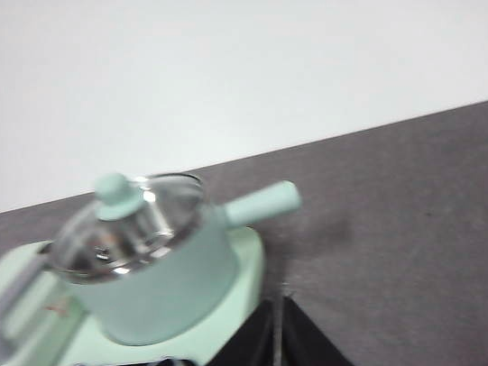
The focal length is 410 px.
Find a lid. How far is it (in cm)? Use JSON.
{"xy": [138, 218], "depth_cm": 37.5}
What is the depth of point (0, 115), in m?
0.804
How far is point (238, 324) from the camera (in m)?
0.361
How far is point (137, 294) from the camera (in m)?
0.341
